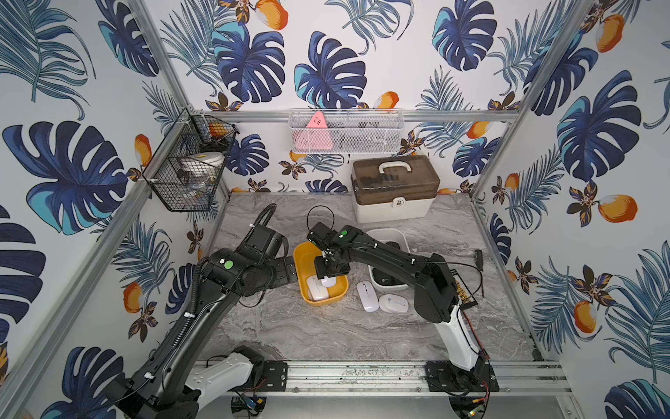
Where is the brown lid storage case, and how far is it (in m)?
(404, 186), 0.968 m
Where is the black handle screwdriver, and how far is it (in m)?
(479, 253), 1.004 m
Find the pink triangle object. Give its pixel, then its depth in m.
(316, 137), 0.887 m
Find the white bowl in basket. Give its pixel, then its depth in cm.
(216, 159), 83.7 cm
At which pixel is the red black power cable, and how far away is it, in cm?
(486, 354), 79.7 cm
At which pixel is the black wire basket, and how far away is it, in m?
(186, 169), 0.821 m
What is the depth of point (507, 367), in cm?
79.4
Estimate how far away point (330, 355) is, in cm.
80.3
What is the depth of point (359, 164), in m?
1.027
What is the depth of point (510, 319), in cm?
87.2
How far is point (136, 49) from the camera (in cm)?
72.7
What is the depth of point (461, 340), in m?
0.603
